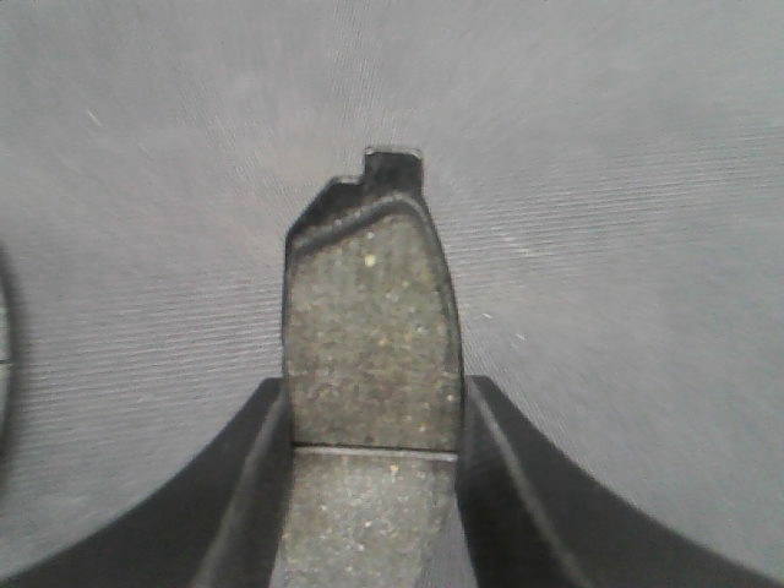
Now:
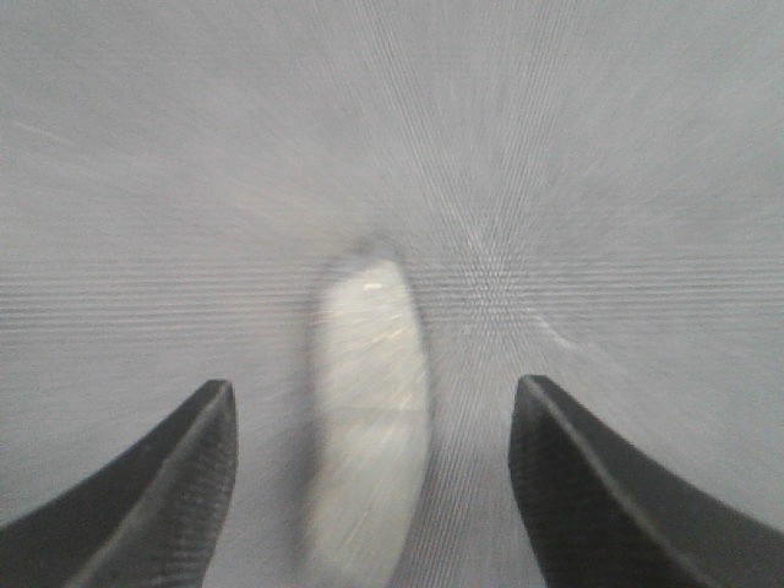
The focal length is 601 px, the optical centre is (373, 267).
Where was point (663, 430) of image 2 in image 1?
[611, 313]
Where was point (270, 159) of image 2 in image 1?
[275, 125]
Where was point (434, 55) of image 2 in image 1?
[397, 39]
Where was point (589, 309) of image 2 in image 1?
[542, 224]
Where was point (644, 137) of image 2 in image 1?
[566, 91]
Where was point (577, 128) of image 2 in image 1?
[514, 87]
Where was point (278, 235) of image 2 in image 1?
[288, 184]
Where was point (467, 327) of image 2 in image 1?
[448, 246]
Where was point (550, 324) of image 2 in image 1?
[513, 238]
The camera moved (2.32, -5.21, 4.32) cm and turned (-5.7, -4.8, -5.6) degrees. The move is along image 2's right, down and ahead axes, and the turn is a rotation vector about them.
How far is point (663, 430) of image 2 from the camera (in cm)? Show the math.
In image 1: (611, 313)
Lens distortion: small
With the camera's turn undone = (611, 313) rotated by (5.7, 4.8, 5.6) degrees = (667, 280)
Disparity in y = 280 - 430 = -150 px
Pixels from centre = 280 - 267 = 13 px
Depth = (focal length * move down - pixels from centre * move ahead) / disparity = (601 * (-5.21) - 13 * 4.32) / (-150) = (-3131.21 - 56.16) / (-150) = -3187.37 / (-150) = 21.2 cm
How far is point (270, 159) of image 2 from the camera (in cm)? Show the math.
In image 1: (275, 125)
Lens distortion: small
With the camera's turn undone = (275, 125) rotated by (5.7, 4.8, 5.6) degrees = (341, 55)
Disparity in y = 55 - 159 = -104 px
Pixels from centre = 55 - 267 = -212 px
Depth = (focal length * move down - pixels from centre * move ahead) / disparity = (601 * (-5.21) - (-212) * 4.32) / (-104) = (-3131.21 - (-915.84)) / (-104) = -2215.37 / (-104) = 21.3 cm
